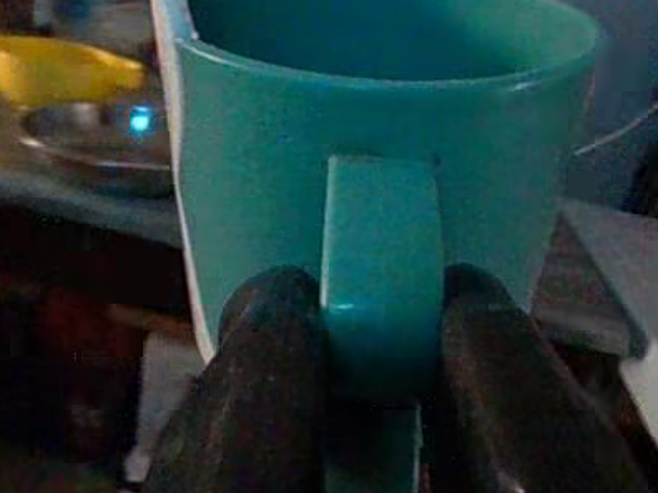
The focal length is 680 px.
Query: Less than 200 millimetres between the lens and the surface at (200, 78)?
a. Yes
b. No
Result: a.
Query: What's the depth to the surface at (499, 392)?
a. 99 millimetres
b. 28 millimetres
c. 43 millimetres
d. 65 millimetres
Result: d.
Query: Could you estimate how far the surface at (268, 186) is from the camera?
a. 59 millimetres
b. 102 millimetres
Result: b.
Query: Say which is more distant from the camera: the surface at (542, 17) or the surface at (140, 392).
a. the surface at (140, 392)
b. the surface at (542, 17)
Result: a.
